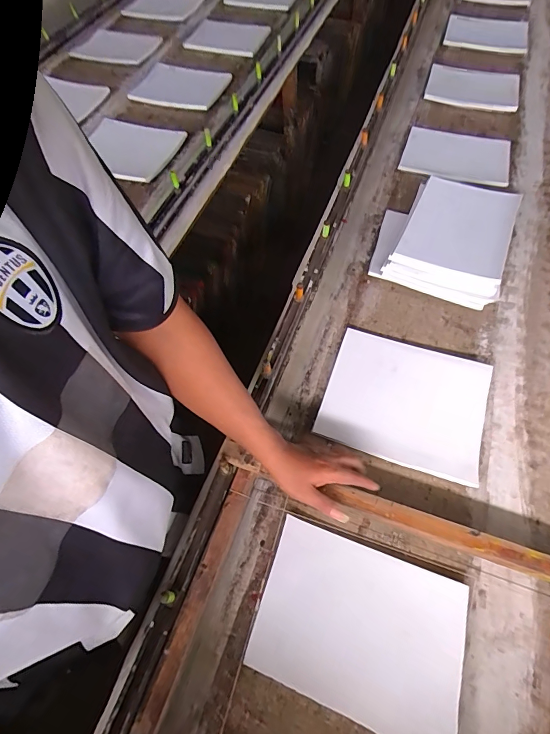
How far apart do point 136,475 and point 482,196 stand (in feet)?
2.899

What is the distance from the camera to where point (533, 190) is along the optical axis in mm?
959

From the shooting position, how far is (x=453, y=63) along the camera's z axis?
1.232 m

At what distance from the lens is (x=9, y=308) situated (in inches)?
9.85

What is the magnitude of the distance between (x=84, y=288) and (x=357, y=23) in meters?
2.433

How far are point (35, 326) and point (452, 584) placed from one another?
1.961 ft

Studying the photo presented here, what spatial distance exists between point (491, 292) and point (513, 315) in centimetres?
8.3

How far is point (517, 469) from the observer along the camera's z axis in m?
0.642

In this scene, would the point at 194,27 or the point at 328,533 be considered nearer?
the point at 328,533

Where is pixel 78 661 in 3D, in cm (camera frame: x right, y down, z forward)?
(-27.2, 40.8, 54.5)

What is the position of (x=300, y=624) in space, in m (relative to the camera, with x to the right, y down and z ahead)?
(0.035, 0.354, 0.540)

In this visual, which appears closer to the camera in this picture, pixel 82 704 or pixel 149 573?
pixel 149 573

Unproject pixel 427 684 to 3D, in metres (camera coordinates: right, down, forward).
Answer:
(0.190, 0.397, 0.491)

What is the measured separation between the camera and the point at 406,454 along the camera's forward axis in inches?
25.58

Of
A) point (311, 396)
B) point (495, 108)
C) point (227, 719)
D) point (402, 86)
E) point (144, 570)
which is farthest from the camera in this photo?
point (402, 86)

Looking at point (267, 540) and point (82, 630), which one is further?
point (267, 540)

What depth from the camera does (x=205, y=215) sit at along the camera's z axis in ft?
4.785

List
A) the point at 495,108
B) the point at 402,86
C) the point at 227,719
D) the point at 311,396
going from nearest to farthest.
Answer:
the point at 227,719 → the point at 311,396 → the point at 495,108 → the point at 402,86

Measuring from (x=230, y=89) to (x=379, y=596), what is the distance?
4.196ft

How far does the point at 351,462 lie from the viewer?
1.942ft

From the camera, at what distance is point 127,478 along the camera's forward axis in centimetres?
39.3

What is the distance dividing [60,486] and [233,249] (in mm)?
1215

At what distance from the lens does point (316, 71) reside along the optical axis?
6.168 feet
